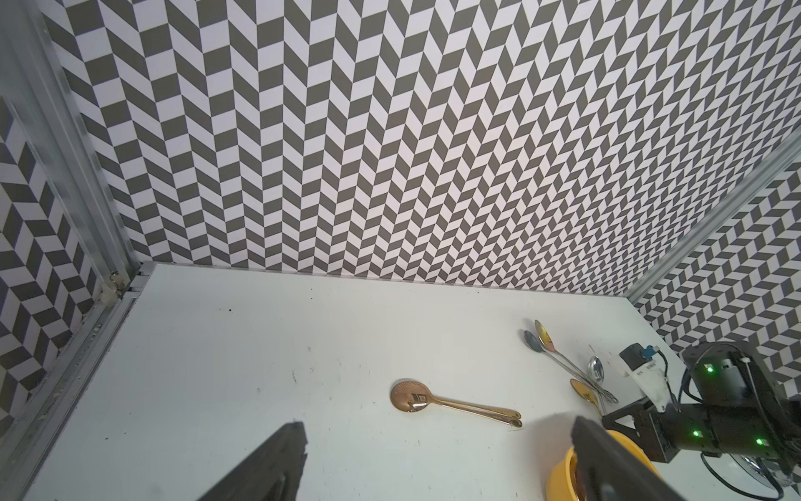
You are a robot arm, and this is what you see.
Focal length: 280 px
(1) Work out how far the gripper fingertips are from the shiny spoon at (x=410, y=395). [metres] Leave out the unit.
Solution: 0.335
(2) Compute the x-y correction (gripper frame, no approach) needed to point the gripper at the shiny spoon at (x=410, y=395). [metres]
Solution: left by 0.012 and down by 0.254
